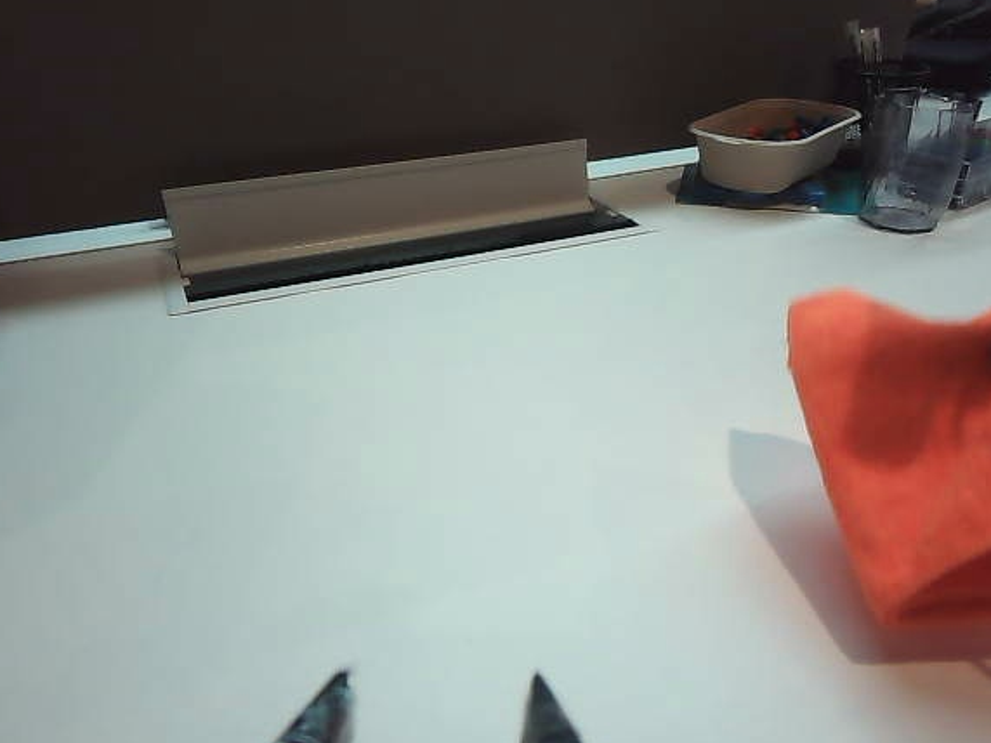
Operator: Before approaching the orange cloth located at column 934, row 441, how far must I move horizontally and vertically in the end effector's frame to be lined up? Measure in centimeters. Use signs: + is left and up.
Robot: [-16.0, -7.7]
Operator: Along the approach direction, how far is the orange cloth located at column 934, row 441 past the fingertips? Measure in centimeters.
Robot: 18.0
